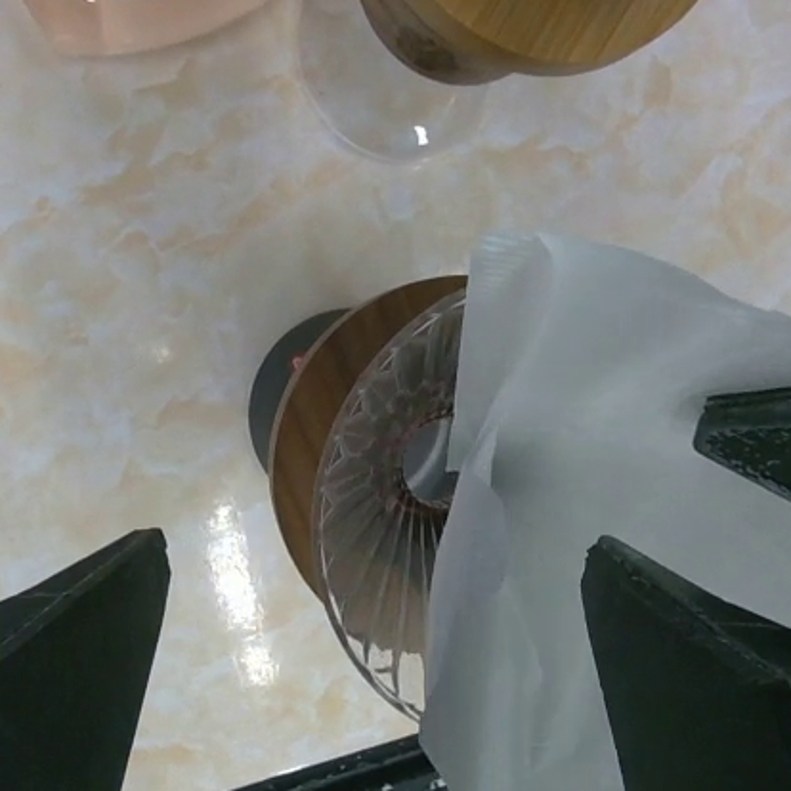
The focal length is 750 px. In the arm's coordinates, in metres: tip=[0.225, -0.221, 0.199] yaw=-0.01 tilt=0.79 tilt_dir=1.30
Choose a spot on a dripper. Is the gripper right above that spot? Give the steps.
Dripper: pixel (384, 507)
Going straight down, the gripper lands at: (272, 457)
Gap right in the picture: about 0.012 m
Gap up in the picture: about 0.003 m
Picture right, in the arm's axes = (cos(yaw), sin(yaw)) = (cos(-0.01), sin(-0.01)) = (1.000, -0.010)
Picture up, in the arm's axes = (-sin(yaw), cos(yaw)) = (0.010, 1.000)
Move = gap right * picture right + gap up * picture up = 0.012 * (1.000, -0.010) + 0.003 * (0.010, 1.000) = (0.012, 0.003) m
Goal = tip + move = (0.225, -0.221) + (0.012, 0.003) = (0.237, -0.218) m
Distance to move = sqrt(0.012^2 + 0.003^2) = 0.012 m
Lined up (within 0.02 m)? 0.012 < 0.02, so yes
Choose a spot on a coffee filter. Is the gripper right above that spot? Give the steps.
Coffee filter: pixel (577, 549)
Going straight down, the gripper lands at: (272, 457)
Gap right in the picture: about 0.040 m
Gap up in the picture: about 0.001 m
Picture right, in the arm's axes = (cos(yaw), sin(yaw)) = (cos(-0.01), sin(-0.01)) = (1.000, -0.010)
Picture up, in the arm's axes = (-sin(yaw), cos(yaw)) = (0.010, 1.000)
Move = gap right * picture right + gap up * picture up = 0.040 * (1.000, -0.010) + 0.001 * (0.010, 1.000) = (0.040, 0.001) m
Goal = tip + move = (0.225, -0.221) + (0.040, 0.001) = (0.265, -0.220) m
Distance to move = sqrt(0.040^2 + 0.001^2) = 0.040 m
Lined up (within 0.02 m)? 0.040 >= 0.02, so no
